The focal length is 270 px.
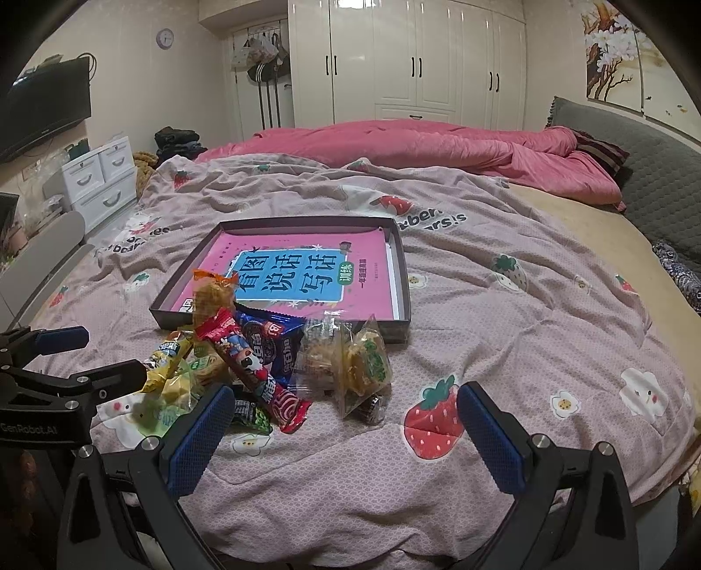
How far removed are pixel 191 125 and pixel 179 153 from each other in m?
0.721

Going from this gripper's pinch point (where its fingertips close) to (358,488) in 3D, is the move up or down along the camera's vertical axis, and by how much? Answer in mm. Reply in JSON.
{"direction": "down", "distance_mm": 91}

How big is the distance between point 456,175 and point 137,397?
75.6 centimetres

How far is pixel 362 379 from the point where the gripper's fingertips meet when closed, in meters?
0.068

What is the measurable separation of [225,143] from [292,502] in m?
3.589

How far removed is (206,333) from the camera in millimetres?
193

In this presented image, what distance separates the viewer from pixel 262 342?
22.8cm

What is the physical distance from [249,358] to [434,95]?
2.850 metres

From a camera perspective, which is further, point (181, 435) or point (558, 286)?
point (558, 286)

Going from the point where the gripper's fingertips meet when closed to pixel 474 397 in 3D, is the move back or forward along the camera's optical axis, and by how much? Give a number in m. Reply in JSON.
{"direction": "back", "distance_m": 0.034}

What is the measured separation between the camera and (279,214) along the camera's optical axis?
485 mm

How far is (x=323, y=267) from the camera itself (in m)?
0.364

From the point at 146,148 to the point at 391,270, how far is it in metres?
2.362

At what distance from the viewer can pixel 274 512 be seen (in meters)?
0.147

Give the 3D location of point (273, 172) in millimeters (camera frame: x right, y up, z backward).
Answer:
(-199, 358, -640)

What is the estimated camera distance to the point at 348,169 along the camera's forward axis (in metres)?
0.624

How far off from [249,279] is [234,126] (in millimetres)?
3511

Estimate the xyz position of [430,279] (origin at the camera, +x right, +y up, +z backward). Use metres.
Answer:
(0.109, 0.036, -0.342)

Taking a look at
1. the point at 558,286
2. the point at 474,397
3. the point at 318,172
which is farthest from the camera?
the point at 318,172

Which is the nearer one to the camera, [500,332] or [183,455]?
[183,455]

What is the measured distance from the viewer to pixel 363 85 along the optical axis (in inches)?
75.43

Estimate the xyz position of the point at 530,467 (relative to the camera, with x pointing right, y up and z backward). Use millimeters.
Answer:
(53, -46, -54)

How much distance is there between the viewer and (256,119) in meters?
2.645

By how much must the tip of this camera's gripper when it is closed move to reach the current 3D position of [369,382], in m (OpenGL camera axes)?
(0.015, -0.020, -0.066)

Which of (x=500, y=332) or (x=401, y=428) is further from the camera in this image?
(x=500, y=332)

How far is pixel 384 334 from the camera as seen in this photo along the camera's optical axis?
0.259m

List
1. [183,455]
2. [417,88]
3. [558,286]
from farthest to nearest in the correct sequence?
1. [417,88]
2. [558,286]
3. [183,455]
